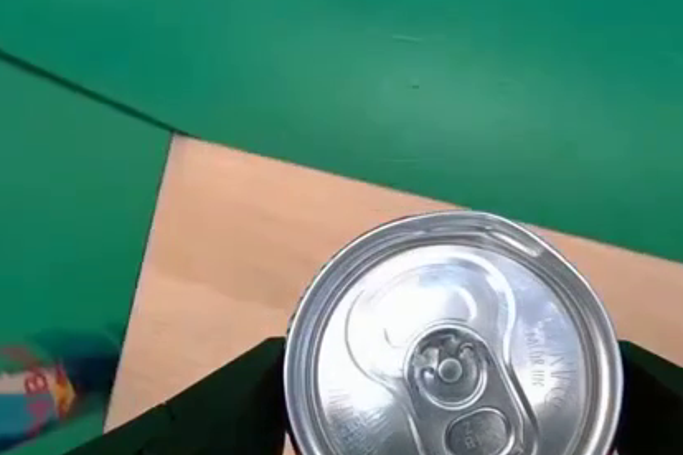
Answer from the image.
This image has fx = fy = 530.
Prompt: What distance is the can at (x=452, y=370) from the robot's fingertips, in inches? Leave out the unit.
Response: 0.9

